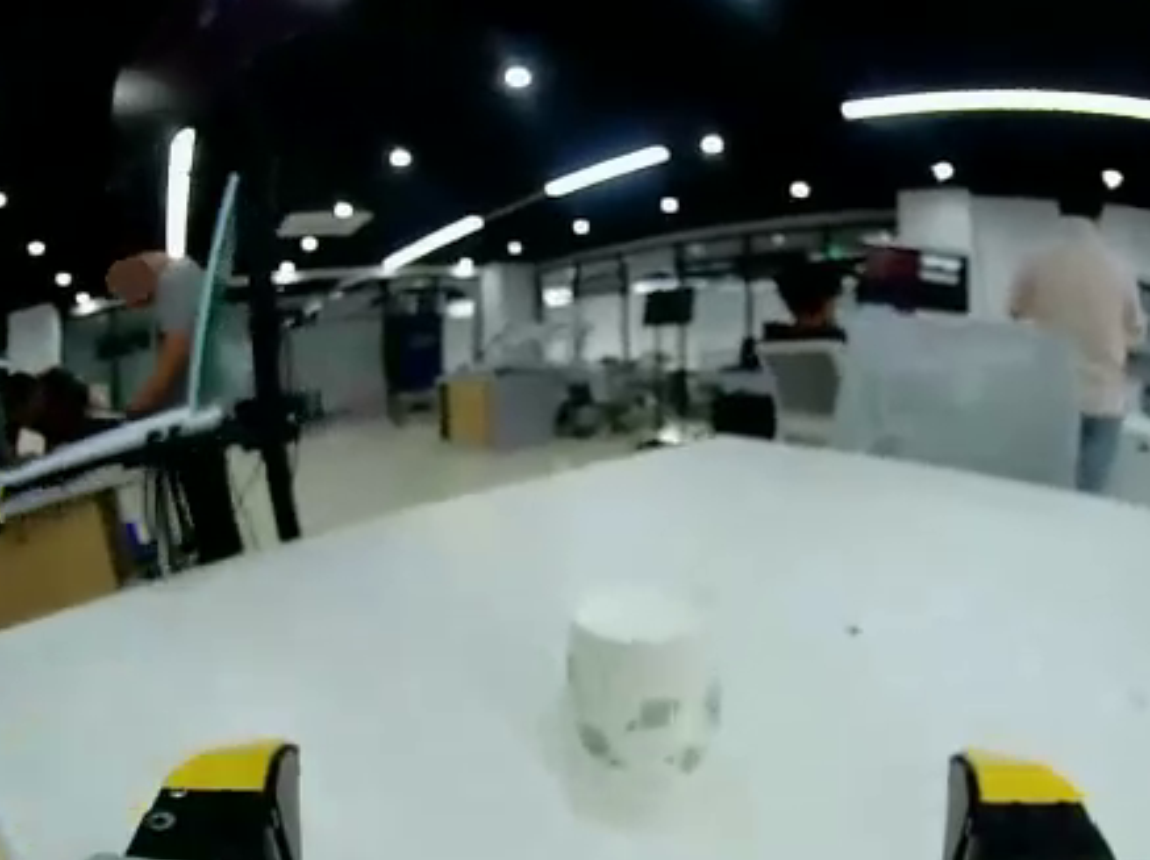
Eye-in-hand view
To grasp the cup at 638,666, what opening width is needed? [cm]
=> approx. 5.3 centimeters
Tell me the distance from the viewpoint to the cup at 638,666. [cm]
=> approx. 17.7 centimeters
